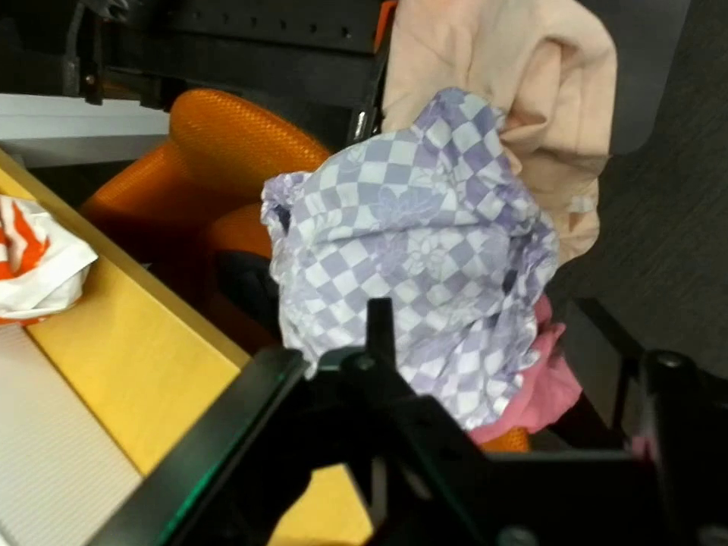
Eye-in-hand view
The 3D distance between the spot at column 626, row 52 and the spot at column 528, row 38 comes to 79 mm.
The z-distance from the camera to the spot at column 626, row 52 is 365 mm.
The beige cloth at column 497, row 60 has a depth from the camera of 359 mm.
